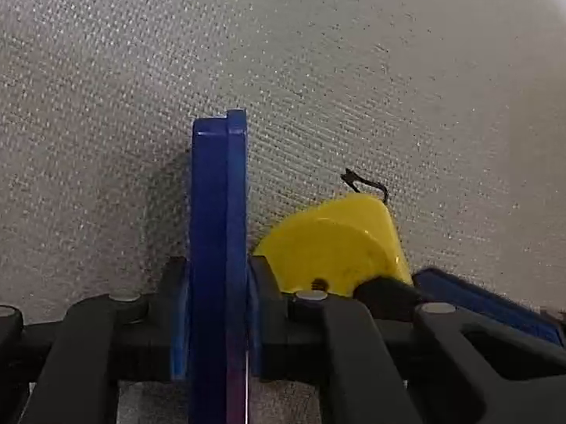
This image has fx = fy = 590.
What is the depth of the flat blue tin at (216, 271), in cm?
12.9
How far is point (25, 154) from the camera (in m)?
0.15
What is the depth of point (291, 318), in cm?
10.5
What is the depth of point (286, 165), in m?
0.19
